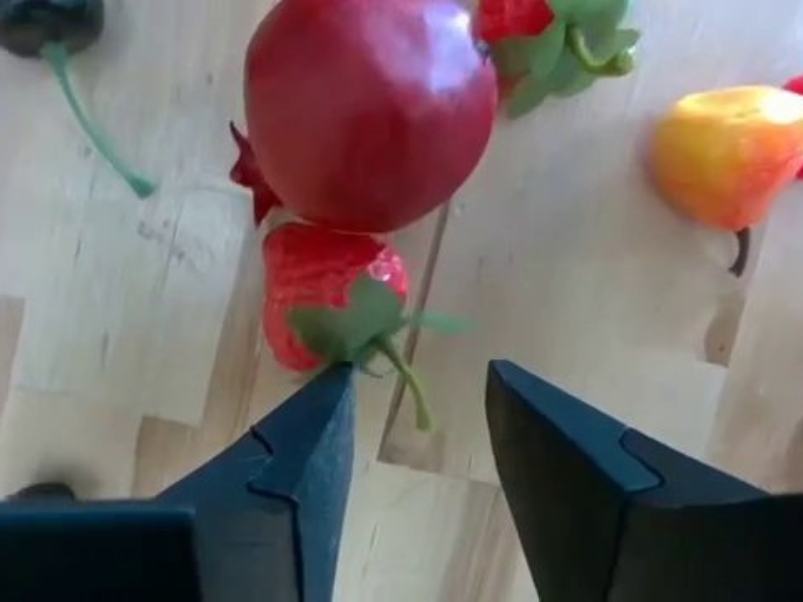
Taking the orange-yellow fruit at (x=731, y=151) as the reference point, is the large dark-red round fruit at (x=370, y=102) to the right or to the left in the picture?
left

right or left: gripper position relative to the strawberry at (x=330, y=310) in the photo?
right

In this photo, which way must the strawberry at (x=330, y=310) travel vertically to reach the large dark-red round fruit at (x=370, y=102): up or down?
up

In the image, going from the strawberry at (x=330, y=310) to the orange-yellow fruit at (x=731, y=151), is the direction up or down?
up

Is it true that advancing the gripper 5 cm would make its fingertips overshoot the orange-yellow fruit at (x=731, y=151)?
Yes

